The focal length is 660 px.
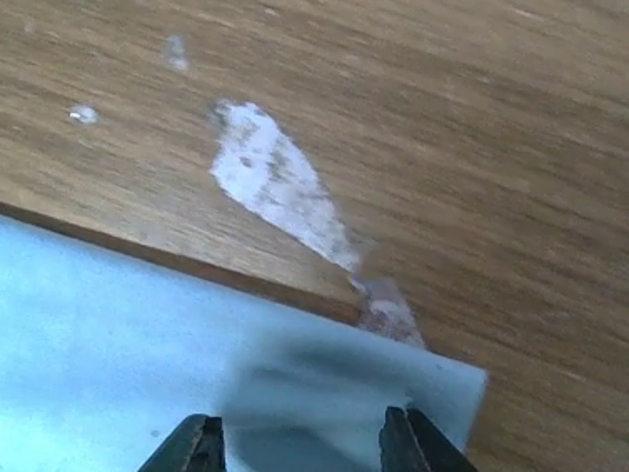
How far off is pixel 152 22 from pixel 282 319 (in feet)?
0.155

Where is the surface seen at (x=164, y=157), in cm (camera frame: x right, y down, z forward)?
(-2.2, -1.2, 9.7)

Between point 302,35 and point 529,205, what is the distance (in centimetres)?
3.8

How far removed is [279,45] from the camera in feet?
0.295

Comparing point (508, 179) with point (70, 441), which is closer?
point (508, 179)

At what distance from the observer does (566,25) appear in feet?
0.267

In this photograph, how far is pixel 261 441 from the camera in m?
0.101

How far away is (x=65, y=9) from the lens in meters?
0.096

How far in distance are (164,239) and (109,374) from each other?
2.5 cm

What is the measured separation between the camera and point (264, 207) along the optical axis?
0.095 m

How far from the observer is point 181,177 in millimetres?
97

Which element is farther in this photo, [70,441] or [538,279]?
[70,441]

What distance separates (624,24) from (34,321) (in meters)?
0.097

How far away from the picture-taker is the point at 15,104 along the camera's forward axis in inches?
3.99

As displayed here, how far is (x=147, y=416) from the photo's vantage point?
105 mm

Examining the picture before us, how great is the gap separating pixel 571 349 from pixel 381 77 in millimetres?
45

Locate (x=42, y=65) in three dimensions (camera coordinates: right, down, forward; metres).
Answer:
(-0.042, -0.026, 0.099)

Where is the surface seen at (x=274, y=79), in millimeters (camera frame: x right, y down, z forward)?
(-6, -22, 91)

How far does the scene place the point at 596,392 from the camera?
0.293ft
